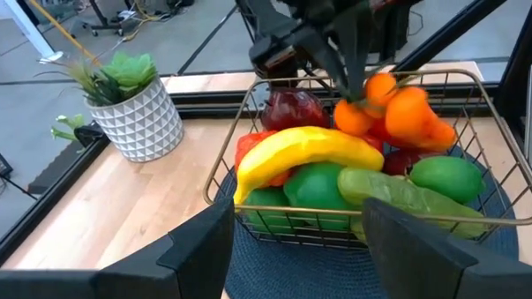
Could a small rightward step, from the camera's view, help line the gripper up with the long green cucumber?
Yes
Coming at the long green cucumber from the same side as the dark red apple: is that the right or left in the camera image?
Left
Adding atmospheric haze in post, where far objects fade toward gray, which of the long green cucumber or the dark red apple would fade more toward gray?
The dark red apple
